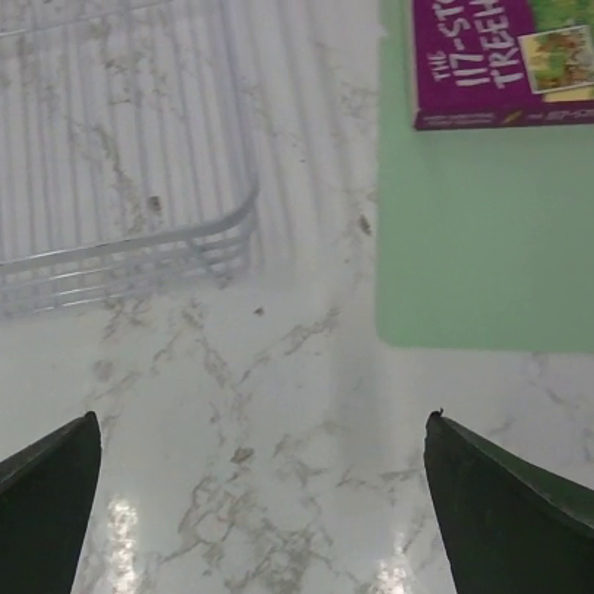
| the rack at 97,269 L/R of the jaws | left |
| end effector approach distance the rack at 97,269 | 0.184 m |
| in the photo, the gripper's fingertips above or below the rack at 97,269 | below |
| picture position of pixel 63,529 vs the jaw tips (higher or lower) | lower |
